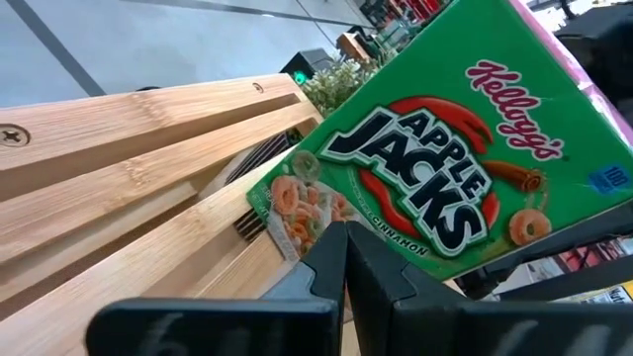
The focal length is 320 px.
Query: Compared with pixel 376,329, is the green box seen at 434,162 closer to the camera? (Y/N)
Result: N
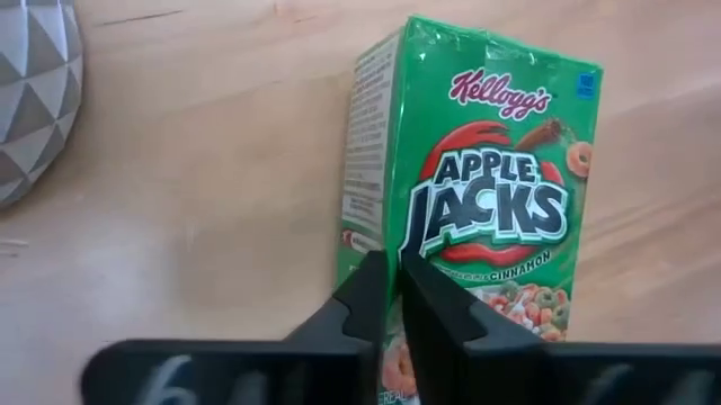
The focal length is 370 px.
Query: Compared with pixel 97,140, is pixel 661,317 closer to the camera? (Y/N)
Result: N
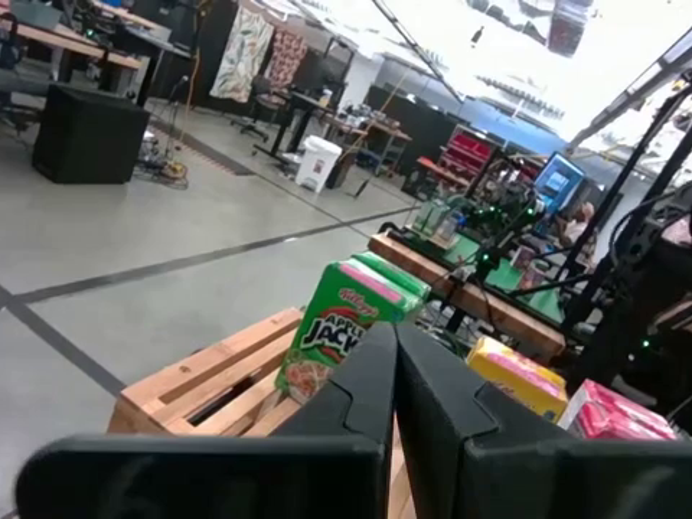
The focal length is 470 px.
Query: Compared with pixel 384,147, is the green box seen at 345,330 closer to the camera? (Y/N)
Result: Y
